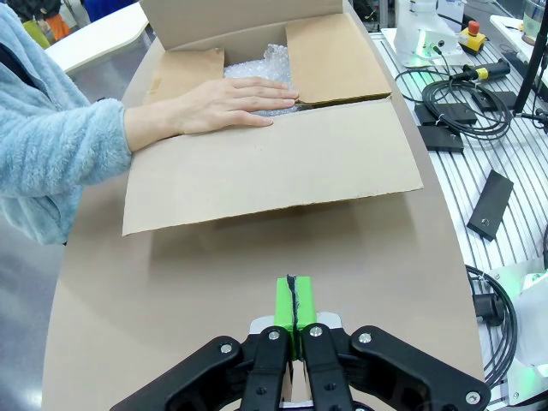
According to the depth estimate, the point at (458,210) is 51.2 cm from the camera.
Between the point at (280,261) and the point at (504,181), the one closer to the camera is the point at (280,261).
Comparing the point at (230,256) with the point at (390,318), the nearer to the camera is the point at (390,318).
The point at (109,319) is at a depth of 37.1 cm.
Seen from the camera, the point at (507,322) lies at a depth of 35.1 cm.
